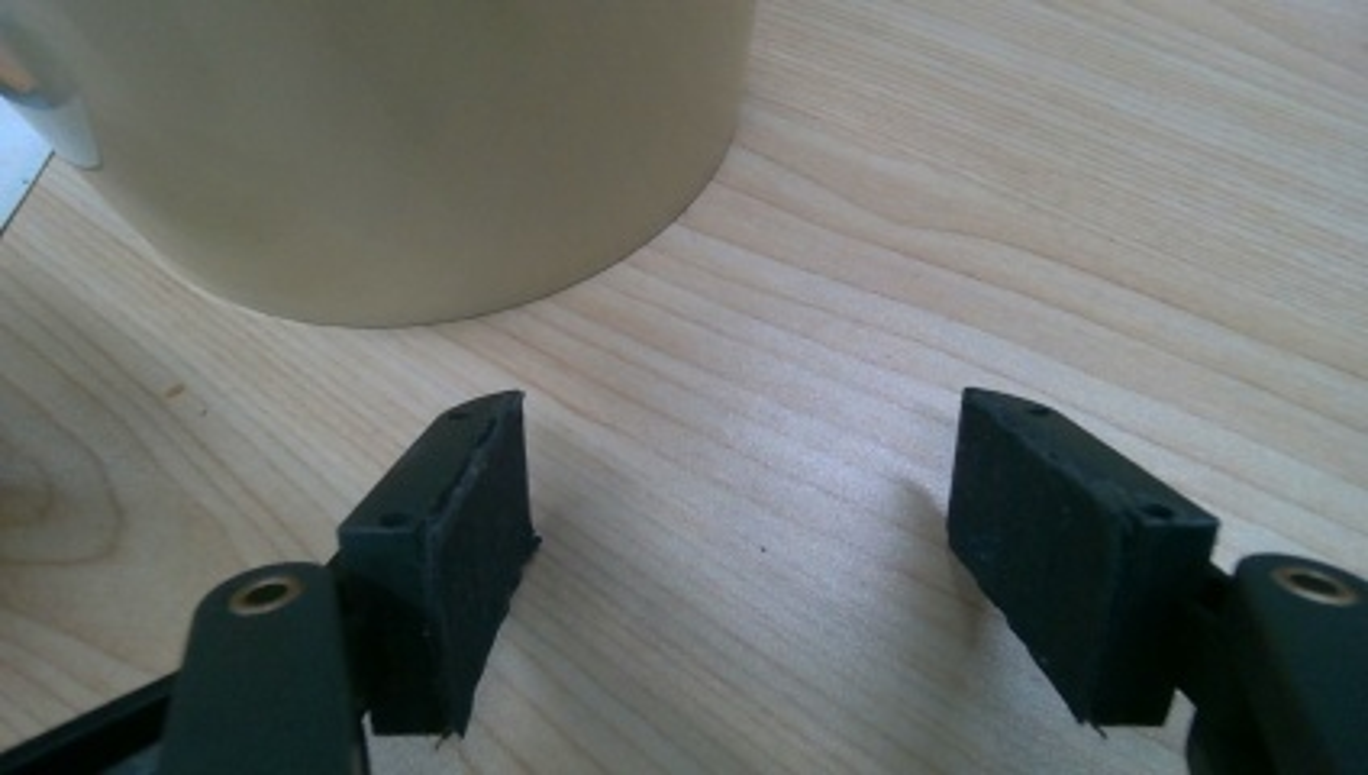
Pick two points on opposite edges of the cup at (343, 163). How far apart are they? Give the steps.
Real span: about 10.5 cm
Edge pixels: (72, 163), (717, 163)
Span in the image = 717 - 72 = 645 px
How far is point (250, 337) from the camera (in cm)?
12.4
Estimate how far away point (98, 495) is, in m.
0.109
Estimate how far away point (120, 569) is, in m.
0.103
